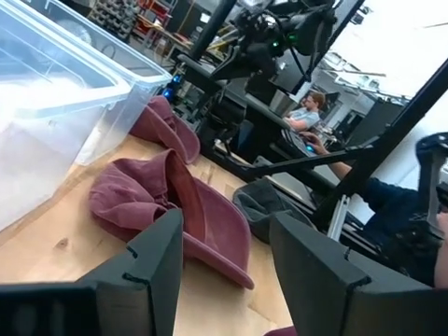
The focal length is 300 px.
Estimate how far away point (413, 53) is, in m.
3.876
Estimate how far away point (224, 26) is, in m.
1.023
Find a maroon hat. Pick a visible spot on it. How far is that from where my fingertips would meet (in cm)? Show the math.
Where the fingertips would meet: at (231, 223), depth ≈ 11.0 cm
Maroon hat: at (141, 188), depth ≈ 38.2 cm
Forward = object depth - fingertip depth = 38.2 - 11.0 = 27.2 cm
Right of the fingertips ≈ -8.8 cm
Down from the fingertips ≈ 0.3 cm
Distance = √(forward² + right² + down²) = √(27.2² + (-8.8)² + 0.3²) = 28.6 cm
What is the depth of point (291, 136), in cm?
107.9
